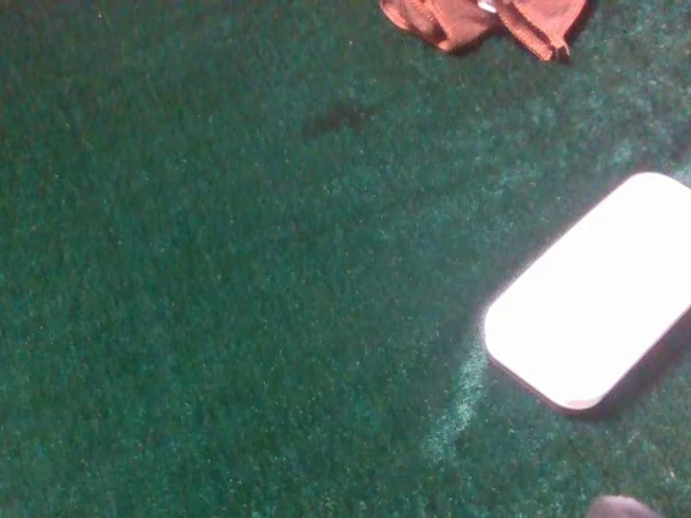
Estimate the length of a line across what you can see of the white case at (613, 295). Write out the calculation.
Real span ≈ 6.3 cm
Edges: (559, 240), (658, 340)
Span in pixels = √((658 - 559)² + (340 - 240)²) = 141 px
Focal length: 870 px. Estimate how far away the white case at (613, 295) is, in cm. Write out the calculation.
Distance from the camera = focal length × real span / span in pixels = 870 × 6.3 / 141 = 38.9 cm
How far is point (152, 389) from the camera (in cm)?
42.0
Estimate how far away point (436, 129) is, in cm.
49.0
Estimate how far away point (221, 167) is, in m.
0.49
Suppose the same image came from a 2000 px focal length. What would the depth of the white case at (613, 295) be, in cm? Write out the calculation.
Distance from the camera = focal length × real span / span in pixels = 2000 × 6.3 / 141 = 89.4 cm
